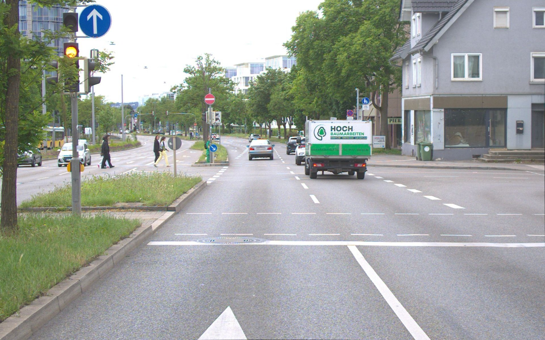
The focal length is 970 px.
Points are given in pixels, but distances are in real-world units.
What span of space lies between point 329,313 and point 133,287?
234 cm

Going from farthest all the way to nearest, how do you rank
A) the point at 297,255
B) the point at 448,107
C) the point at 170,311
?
the point at 448,107
the point at 297,255
the point at 170,311

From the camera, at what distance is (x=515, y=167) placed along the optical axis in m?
45.7

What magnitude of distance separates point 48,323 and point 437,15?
166 feet

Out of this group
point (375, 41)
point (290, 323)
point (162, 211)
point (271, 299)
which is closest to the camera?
point (290, 323)

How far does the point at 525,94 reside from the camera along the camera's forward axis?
5306cm

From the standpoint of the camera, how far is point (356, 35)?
6890 centimetres

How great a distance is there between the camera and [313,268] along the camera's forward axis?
39.0 ft

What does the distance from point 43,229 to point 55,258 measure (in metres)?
2.86

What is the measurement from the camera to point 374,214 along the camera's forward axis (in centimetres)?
1972

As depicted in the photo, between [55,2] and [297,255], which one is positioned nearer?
[297,255]

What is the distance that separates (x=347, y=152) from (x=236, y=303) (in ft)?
80.8

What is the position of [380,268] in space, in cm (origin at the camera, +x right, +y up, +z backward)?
(133, -123, -1176)

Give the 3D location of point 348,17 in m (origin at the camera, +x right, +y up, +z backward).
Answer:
(5.59, 10.66, -69.83)

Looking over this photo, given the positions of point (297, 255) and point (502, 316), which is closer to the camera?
point (502, 316)

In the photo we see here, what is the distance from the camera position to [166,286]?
10330 mm

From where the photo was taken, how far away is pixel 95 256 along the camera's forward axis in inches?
432

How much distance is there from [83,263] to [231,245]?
12.5 feet

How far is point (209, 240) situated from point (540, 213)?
8620 millimetres

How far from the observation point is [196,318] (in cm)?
847

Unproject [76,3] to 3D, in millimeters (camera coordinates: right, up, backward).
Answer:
(-2814, 2350, -14074)

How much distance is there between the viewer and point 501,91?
5305 cm

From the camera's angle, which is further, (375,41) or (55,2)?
(375,41)
